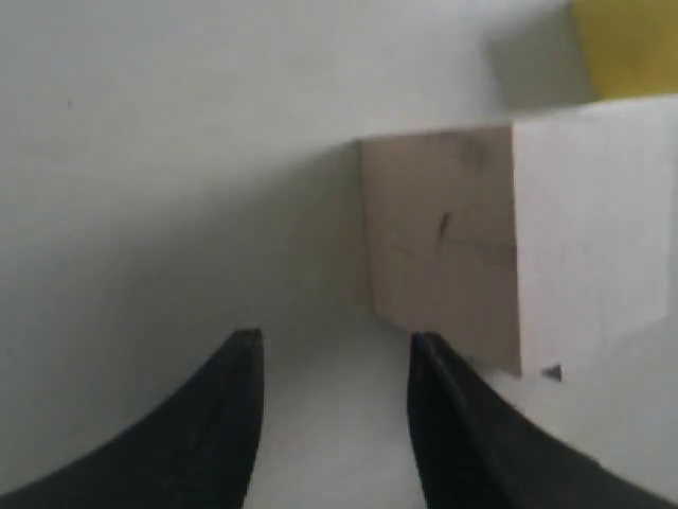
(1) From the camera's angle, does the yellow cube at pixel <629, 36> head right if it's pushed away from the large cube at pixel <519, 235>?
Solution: yes
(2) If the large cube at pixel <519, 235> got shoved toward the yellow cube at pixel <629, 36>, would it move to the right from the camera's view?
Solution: yes
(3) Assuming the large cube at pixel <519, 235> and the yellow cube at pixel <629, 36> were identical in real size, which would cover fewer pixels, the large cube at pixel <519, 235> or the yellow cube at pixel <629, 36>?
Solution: the yellow cube
